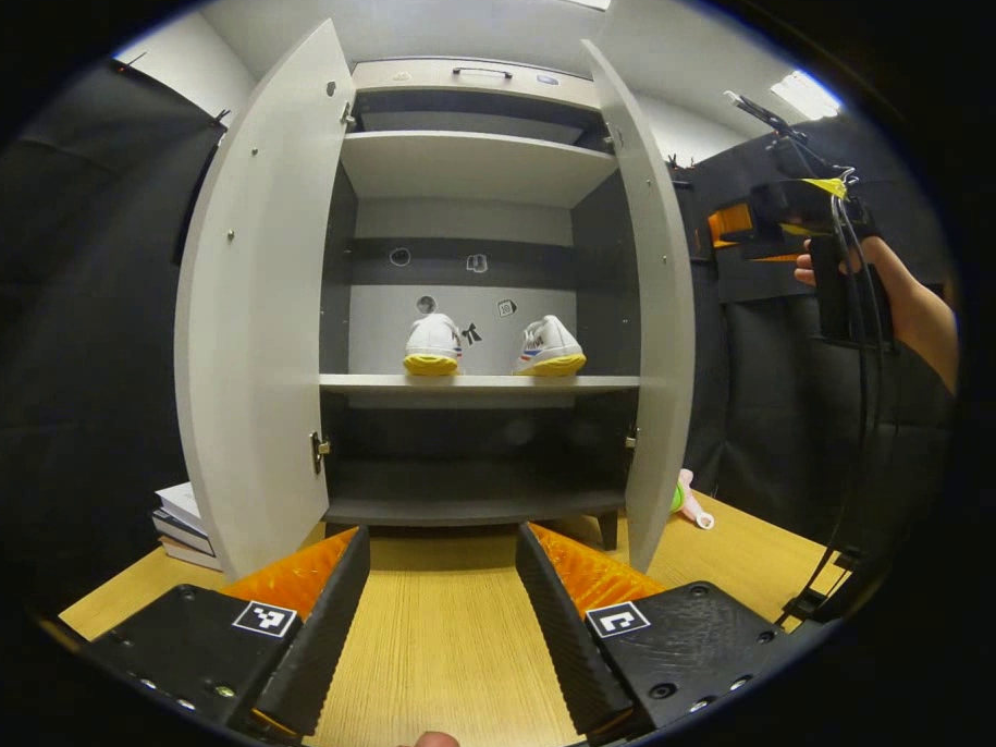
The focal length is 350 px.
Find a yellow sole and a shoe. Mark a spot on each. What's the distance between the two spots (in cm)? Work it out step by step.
Yellow sole: pixel (420, 363), depth ~ 40.5 cm
Shoe: pixel (551, 355), depth ~ 41.3 cm
Offset in the image plane ~ 15.9 cm
Depth offset = 41.3 - 40.5 = 0.8 cm
Straight-line distance = sqrt(offset in the image plane**2 + depth offset**2) = sqrt(15.9**2 + 0.8**2) = 15.9 cm
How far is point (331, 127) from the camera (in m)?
0.361
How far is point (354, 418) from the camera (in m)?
0.680
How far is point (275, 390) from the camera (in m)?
0.315
